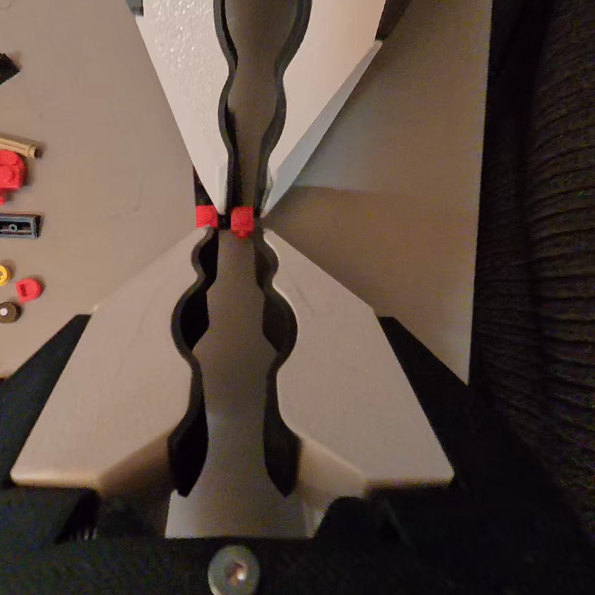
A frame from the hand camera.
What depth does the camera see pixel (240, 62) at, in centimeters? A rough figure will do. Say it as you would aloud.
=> Seventeen centimetres
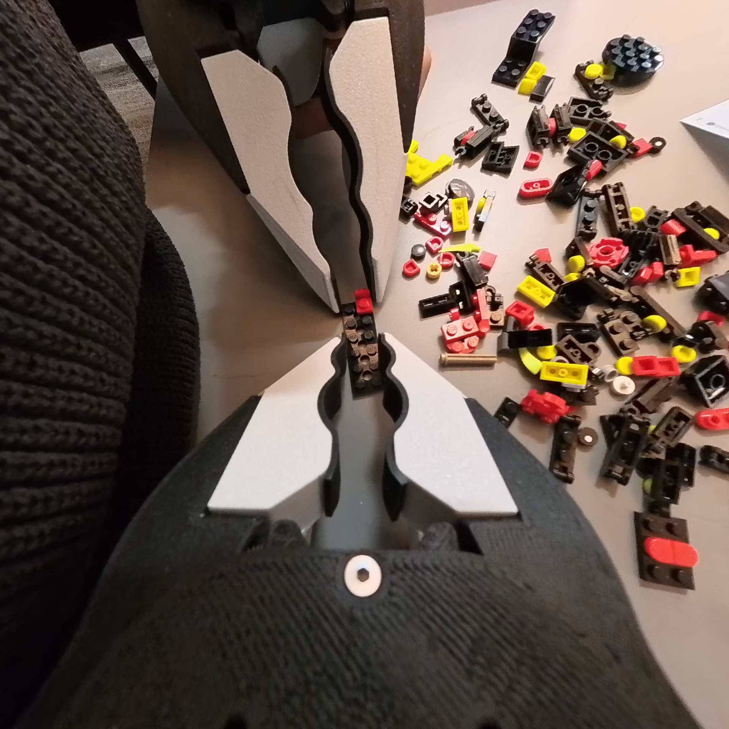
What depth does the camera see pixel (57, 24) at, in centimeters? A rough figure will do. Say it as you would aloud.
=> Nine centimetres
